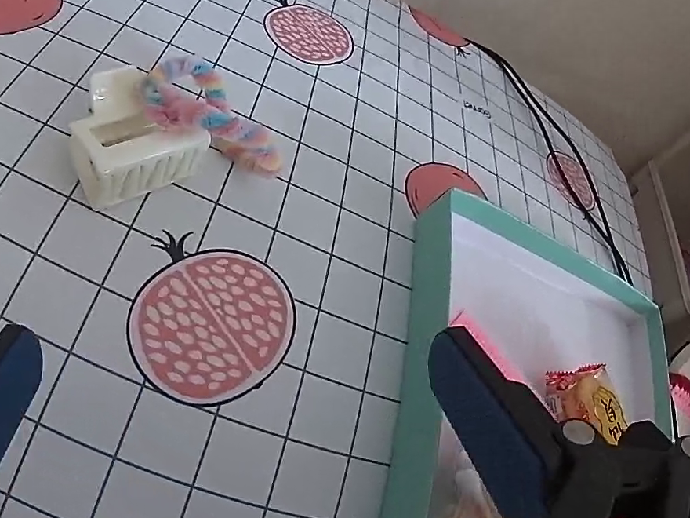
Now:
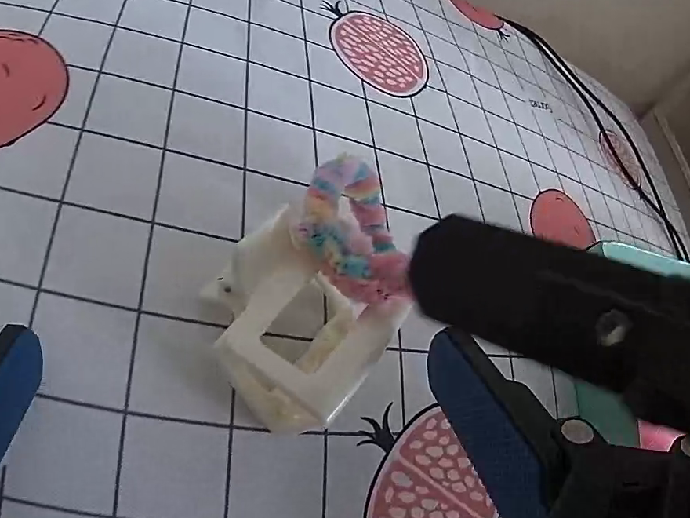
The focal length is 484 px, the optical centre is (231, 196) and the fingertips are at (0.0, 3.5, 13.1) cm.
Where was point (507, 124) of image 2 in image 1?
[422, 109]
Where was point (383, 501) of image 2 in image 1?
[156, 294]
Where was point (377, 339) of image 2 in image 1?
[158, 144]
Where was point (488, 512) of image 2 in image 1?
[258, 360]
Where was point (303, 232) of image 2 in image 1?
[140, 84]
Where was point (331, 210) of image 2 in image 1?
[163, 76]
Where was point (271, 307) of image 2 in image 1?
[105, 118]
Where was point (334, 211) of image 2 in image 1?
[163, 75]
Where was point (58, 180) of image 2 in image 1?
[31, 55]
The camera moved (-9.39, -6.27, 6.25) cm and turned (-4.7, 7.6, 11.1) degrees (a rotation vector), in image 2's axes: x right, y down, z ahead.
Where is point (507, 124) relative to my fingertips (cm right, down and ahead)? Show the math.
In image 1: (422, 109)
Lens distortion: too large to triangulate
Depth ≈ 25.6 cm
Right of the camera ≈ 16.7 cm
Down from the camera ≈ -4.3 cm
Offset = (right, down, depth) - fingertips = (16.7, -4.3, 25.6) - (0.0, 3.5, 13.1) = (16.7, -7.8, 12.5) cm
Between the fingers? no
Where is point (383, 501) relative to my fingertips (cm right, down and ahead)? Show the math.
In image 1: (156, 294)
Lens distortion: too large to triangulate
Depth ≈ 12.1 cm
Right of the camera ≈ 4.6 cm
Down from the camera ≈ 9.3 cm
Offset = (right, down, depth) - fingertips = (4.6, 9.3, 12.1) - (0.0, 3.5, 13.1) = (4.6, 5.8, -1.0) cm
Between the fingers? no
